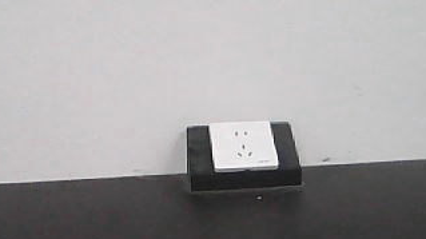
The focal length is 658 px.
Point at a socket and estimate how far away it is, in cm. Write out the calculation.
Position in the image: (242, 155)
Edge pixels: (211, 147), (273, 144)
Size in pixels = √((273 - 211)² + (147 - 144)²) = 62 px
Actual size ≈ 8.5 cm
Depth = focal length · actual size / size in pixels = 658 · 8.5 / 62 = 90.2 cm
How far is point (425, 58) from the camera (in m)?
0.93
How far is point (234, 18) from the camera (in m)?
0.88
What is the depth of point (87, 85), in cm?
88.9
